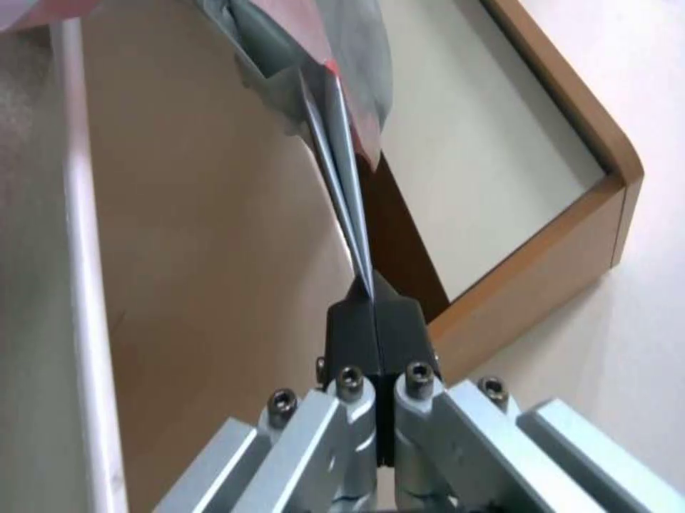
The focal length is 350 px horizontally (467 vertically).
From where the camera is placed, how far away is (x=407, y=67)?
39.4 cm

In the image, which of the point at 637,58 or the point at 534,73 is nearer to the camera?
the point at 534,73

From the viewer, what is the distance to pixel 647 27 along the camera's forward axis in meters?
0.530

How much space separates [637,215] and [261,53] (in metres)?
0.602

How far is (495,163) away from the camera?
1.062ft

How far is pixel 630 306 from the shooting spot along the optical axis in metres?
0.501

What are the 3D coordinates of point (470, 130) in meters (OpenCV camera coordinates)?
(0.126, -0.094, 0.341)

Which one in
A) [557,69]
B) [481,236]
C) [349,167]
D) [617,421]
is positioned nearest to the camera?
[349,167]

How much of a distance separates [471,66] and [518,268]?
15.9 cm

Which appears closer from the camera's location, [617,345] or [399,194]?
[399,194]

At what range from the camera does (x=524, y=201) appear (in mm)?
306

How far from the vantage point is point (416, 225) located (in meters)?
0.365

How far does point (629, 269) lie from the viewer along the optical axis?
0.506 meters

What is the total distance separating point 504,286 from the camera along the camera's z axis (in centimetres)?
32.6

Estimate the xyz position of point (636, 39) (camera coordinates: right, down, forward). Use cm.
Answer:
(46.1, -25.6, 53.6)

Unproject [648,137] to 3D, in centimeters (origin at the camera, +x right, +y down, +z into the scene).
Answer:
(45.9, -13.5, 51.3)

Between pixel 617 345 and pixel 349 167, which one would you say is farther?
pixel 617 345

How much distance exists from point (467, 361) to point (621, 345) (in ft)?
0.733

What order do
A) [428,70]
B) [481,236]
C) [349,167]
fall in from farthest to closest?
1. [428,70]
2. [481,236]
3. [349,167]

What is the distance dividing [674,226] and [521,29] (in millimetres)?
381

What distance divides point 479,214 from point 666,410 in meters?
0.387

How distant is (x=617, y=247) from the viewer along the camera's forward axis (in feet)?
1.387
